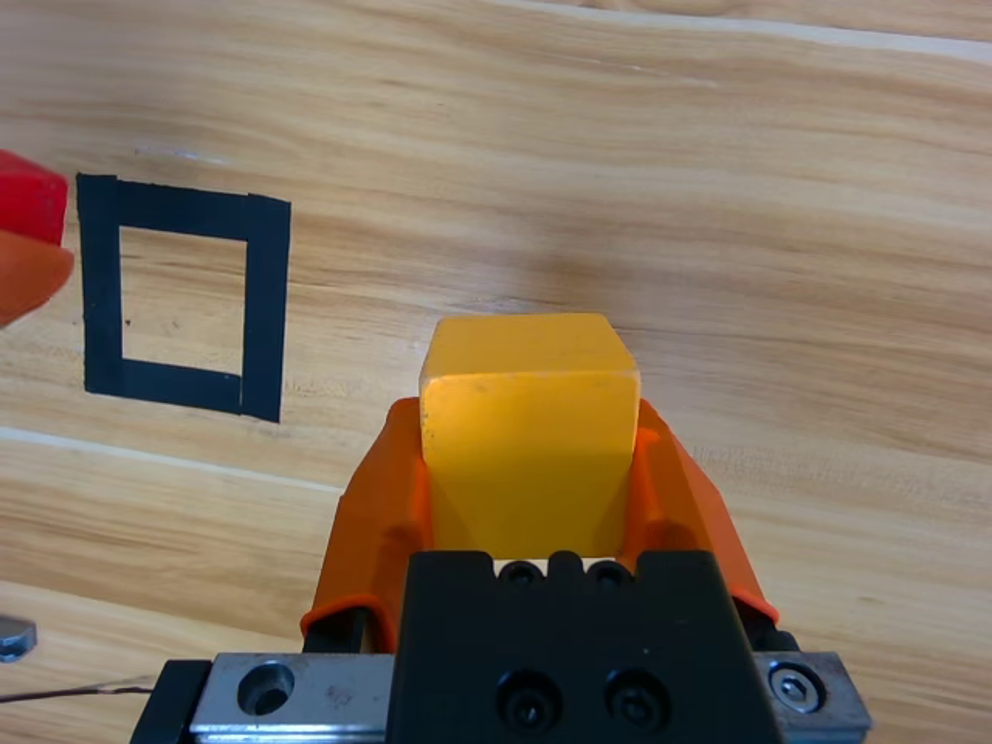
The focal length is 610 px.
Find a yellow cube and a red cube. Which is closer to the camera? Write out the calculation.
Yellow cube: at (529, 396), depth ≈ 11.4 cm
Red cube: at (33, 192), depth ≈ 17.5 cm
Depths: 11.4 < 17.5
Closer to the camera: yellow cube
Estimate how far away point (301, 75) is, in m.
0.250
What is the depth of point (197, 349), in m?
0.286
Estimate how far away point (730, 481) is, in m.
0.270
